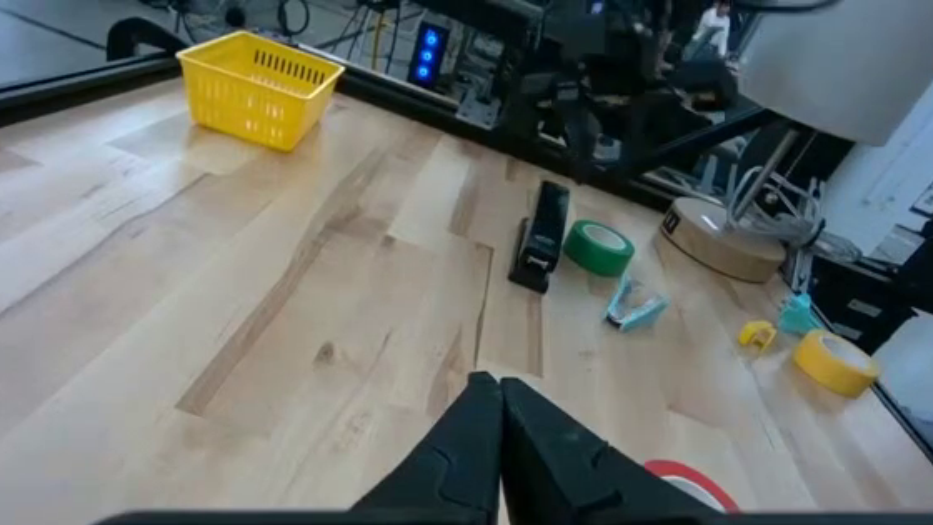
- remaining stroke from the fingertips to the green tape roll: 37.7 cm
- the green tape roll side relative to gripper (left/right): right
